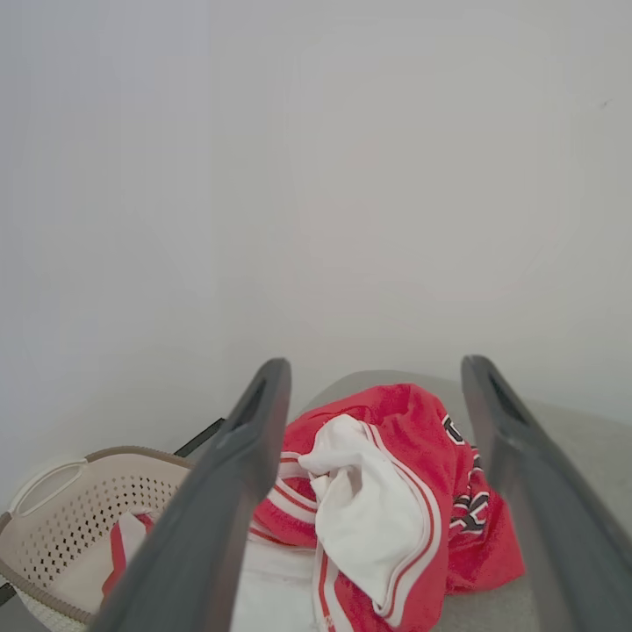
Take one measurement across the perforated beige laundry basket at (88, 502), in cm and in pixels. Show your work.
Real size ≈ 23.6 cm
Edges: (23, 602), (125, 447)
Apparent size = √((125 - 23)² + (602 - 447)²) = 186 px
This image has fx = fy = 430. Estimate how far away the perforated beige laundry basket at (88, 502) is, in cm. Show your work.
Depth = focal length · real size / apparent size = 430 · 23.6 / 186 = 54.6 cm
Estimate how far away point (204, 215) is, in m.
0.741
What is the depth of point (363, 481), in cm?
25.5
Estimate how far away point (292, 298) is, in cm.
72.9
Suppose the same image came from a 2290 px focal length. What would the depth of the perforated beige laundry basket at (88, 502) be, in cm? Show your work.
Depth = focal length · real size / apparent size = 2290 · 23.6 / 186 = 290.6 cm
